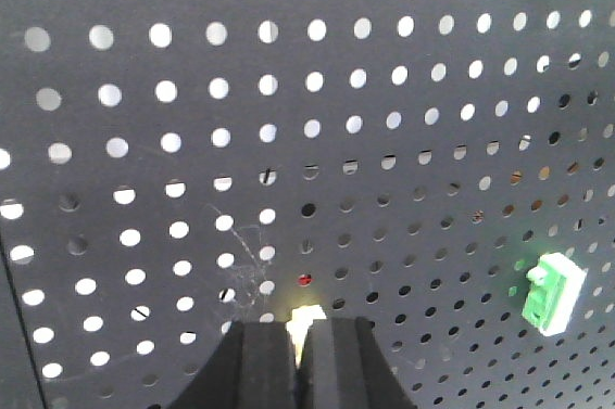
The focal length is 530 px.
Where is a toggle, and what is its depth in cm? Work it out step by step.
Pixel: (550, 291)
Edges: (537, 328), (564, 255)
Size in pixels = sqrt((564 - 537)**2 + (328 - 255)**2) = 78 px
Actual size ~ 3.8 cm
Depth = focal length * actual size / size in pixels = 530 * 3.8 / 78 = 25.8 cm
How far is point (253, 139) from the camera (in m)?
0.17
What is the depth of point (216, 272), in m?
0.19
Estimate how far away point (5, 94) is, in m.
0.14
